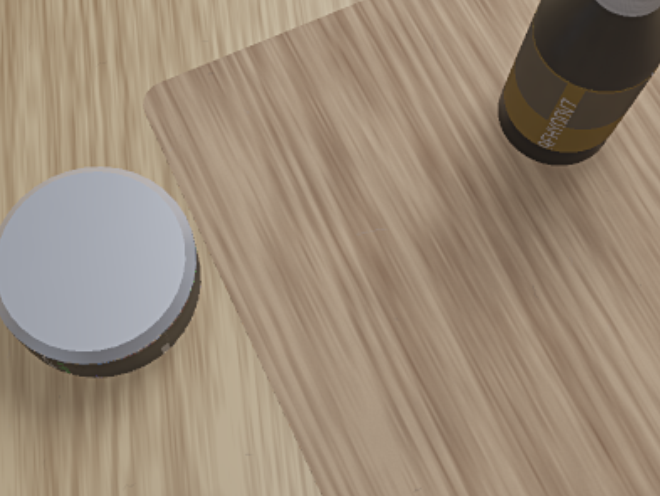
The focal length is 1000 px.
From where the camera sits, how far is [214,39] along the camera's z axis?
1.573 feet

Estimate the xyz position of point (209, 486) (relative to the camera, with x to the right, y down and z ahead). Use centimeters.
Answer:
(-5.0, 9.7, 41.1)

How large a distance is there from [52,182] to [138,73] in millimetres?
84

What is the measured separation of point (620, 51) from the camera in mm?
378

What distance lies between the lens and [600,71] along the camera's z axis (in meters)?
0.384

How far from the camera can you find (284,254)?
444mm

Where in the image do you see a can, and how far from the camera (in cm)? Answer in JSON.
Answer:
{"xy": [96, 271], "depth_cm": 40.2}

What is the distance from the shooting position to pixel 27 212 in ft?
1.343

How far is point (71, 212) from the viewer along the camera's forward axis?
1.346ft

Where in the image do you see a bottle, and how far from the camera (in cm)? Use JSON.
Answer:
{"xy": [591, 47], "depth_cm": 37.9}

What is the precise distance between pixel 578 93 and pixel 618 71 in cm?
2.1

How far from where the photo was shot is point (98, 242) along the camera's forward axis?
1.333ft

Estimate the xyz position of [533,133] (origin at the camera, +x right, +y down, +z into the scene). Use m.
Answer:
(0.089, -0.050, 0.445)

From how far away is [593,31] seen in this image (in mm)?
375
